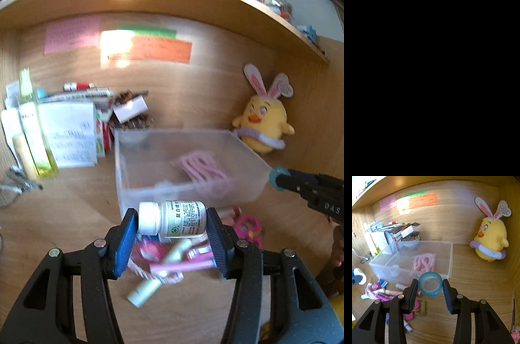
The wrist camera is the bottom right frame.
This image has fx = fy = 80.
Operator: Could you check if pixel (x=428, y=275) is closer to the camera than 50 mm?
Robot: no
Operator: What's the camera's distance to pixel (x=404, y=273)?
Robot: around 180 mm
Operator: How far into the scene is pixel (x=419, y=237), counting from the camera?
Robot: around 387 mm
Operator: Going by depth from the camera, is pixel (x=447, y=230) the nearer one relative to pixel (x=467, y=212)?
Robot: no
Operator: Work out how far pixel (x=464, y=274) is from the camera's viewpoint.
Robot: around 247 mm
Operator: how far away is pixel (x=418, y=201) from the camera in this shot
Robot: around 320 mm
